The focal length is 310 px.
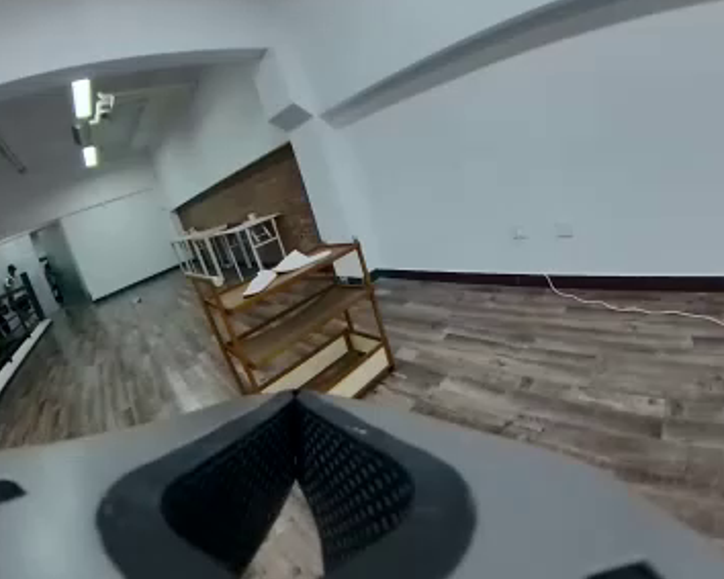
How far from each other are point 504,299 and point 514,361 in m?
0.578

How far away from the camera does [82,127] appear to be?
2.777 meters

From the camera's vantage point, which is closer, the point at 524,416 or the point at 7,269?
the point at 524,416

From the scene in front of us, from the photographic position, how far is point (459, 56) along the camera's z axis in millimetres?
1503

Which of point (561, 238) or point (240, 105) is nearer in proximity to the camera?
point (561, 238)

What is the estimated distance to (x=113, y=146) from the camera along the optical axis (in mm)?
4652

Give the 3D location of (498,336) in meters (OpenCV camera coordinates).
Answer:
(0.701, 0.248, 1.601)

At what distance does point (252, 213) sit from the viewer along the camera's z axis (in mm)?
3904

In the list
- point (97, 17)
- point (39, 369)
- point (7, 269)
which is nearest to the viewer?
point (97, 17)

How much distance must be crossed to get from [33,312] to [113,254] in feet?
7.597

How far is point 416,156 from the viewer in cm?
202.0

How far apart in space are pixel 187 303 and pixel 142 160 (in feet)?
13.290

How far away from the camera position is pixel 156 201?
547.8 cm

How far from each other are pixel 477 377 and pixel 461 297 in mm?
779

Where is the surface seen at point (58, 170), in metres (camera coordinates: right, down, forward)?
(-5.875, -2.204, 3.966)

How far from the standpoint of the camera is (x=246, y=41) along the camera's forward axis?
176.6 centimetres

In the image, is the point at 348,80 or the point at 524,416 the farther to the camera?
the point at 348,80

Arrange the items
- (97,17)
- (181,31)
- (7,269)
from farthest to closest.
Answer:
1. (7,269)
2. (181,31)
3. (97,17)

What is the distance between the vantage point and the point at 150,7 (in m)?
1.211

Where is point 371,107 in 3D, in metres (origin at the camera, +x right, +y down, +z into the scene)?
(0.109, -1.306, 2.033)

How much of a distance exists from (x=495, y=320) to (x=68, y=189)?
7.179 metres

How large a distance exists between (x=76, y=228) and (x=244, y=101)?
15.543 ft

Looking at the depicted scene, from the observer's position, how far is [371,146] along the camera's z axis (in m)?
2.213
